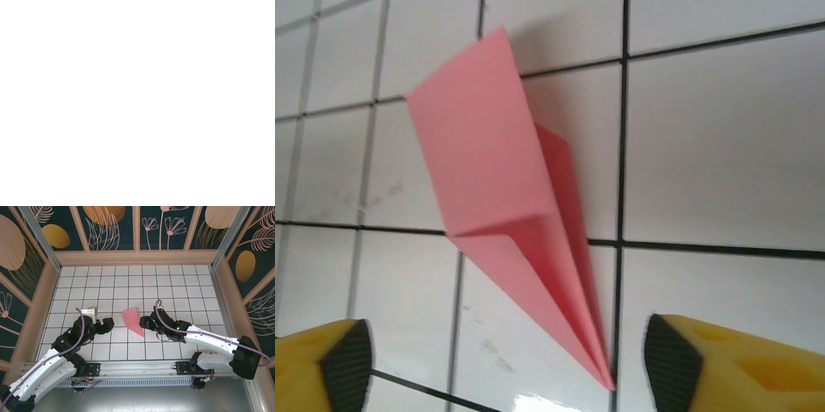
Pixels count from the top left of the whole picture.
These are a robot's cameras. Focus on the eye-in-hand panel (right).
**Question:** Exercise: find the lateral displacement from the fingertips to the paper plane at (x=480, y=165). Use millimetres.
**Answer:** Around 13 millimetres left.

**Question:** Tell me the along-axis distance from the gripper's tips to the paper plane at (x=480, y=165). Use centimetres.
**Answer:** 14.5 centimetres forward.

